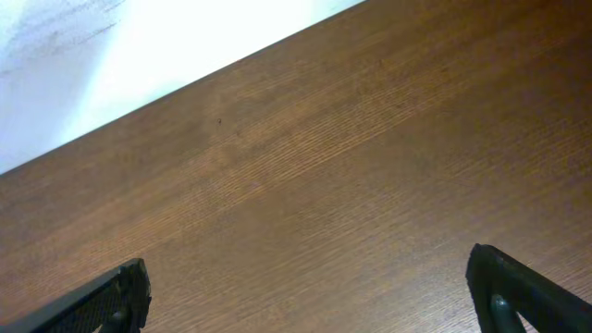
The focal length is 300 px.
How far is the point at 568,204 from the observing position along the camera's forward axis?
0.956ft

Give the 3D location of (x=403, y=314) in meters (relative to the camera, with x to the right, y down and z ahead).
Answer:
(0.105, 0.141, 0.282)

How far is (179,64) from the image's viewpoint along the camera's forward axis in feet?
0.997

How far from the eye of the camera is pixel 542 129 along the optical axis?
30.6 centimetres

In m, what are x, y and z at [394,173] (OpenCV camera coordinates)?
(0.104, 0.008, 0.307)

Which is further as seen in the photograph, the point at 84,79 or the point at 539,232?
the point at 539,232

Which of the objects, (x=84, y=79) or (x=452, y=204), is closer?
(x=84, y=79)

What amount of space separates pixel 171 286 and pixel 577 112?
45.2 cm

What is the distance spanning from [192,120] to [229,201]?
9.9 centimetres

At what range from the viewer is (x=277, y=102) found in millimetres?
329

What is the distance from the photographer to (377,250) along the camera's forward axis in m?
0.294

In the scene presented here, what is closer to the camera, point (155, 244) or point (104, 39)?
point (104, 39)

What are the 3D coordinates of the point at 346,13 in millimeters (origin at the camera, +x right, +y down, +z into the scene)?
(61, -175, 344)

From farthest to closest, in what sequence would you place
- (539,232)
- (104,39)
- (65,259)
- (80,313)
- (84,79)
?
(65,259)
(539,232)
(84,79)
(104,39)
(80,313)

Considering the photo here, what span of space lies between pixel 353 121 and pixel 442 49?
130 mm

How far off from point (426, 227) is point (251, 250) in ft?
0.578

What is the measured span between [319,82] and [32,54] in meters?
0.248

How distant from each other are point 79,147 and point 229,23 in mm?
218

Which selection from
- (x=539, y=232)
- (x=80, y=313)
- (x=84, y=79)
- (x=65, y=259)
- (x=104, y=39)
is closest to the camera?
(x=80, y=313)

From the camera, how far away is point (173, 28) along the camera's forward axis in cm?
25.8

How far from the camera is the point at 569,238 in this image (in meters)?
0.286

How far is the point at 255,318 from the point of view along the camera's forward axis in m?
0.289

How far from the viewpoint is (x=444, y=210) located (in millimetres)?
297
